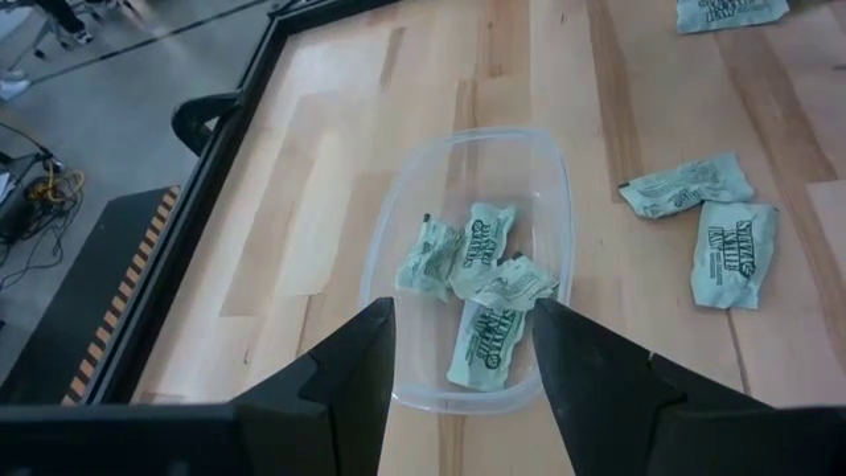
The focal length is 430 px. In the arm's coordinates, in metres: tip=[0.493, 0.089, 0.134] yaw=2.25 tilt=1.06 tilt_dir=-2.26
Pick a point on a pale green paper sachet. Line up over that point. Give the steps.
Pale green paper sachet: pixel (735, 243)
Where the gripper would land: (537, 432)
Gap right in the image ≈ 0.106 m
Gap up in the image ≈ 0.069 m
Image right, in the arm's axes = (cos(yaw), sin(yaw)) = (cos(2.25), sin(2.25)) = (-0.628, 0.778)
Image up, in the arm's axes = (-sin(yaw), cos(yaw)) = (-0.778, -0.628)
Move = gap right * image right + gap up * image up = 0.106 * (-0.628, 0.778) + 0.069 * (-0.778, -0.628) = (-0.120, 0.039) m
Goal = tip + move = (0.493, 0.089) + (-0.120, 0.039) = (0.373, 0.128) m
Distance to move = sqrt((-0.120)^2 + 0.039^2) = 0.126 m
Lined up before the move (within 0.02 m)? 0.126 >= 0.02, so no
